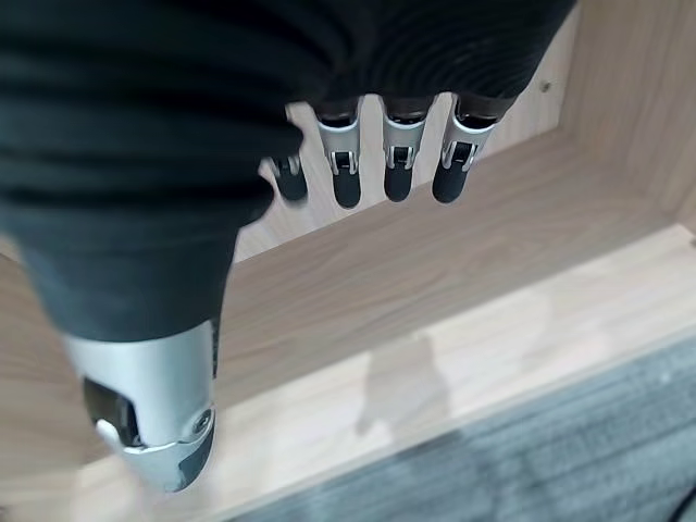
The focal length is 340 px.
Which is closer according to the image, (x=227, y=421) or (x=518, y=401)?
(x=518, y=401)

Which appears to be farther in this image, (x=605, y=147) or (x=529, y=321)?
(x=605, y=147)

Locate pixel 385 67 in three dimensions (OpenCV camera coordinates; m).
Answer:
(0.011, -0.044, 0.072)

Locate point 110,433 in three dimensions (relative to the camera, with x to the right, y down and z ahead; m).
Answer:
(-0.049, 0.035, 0.076)

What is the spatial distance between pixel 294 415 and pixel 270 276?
0.21 meters

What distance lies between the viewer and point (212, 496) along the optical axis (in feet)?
1.31

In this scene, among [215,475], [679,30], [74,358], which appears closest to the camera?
[74,358]

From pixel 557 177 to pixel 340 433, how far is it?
435mm

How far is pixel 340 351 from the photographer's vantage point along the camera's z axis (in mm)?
441

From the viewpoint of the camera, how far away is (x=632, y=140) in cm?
39.8

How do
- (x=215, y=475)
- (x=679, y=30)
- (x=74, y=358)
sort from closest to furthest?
(x=74, y=358) → (x=679, y=30) → (x=215, y=475)

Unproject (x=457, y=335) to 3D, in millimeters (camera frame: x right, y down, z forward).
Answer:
(150, 69, 408)

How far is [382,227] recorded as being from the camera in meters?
0.51

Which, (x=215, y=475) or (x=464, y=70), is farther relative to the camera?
(x=215, y=475)

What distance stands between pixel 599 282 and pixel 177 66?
0.47 m

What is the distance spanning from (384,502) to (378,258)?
0.992 ft

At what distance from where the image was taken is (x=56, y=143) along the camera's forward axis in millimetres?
42

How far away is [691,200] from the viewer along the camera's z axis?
14.18 inches

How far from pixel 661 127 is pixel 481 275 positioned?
23.4cm

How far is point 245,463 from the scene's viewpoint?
0.41 metres

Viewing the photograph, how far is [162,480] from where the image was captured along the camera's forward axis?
0.09 meters

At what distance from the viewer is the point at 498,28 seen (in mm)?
68

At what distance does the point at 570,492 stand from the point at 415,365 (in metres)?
0.20
